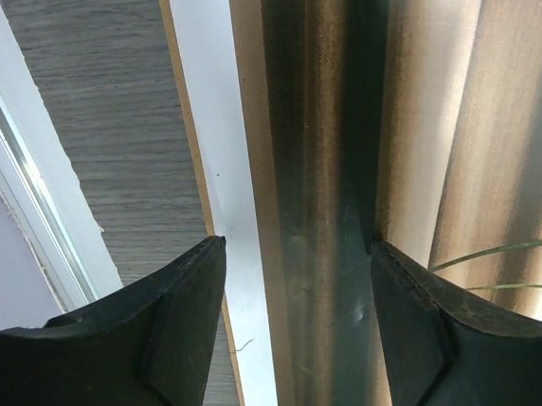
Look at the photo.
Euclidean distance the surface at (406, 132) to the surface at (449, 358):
7.4 centimeters
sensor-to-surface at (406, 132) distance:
12.3 centimeters
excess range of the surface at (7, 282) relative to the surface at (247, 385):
3.2 centimeters
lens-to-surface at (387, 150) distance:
12.7 centimeters
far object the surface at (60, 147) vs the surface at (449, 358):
the surface at (60, 147)
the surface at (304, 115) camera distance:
12.6 centimeters
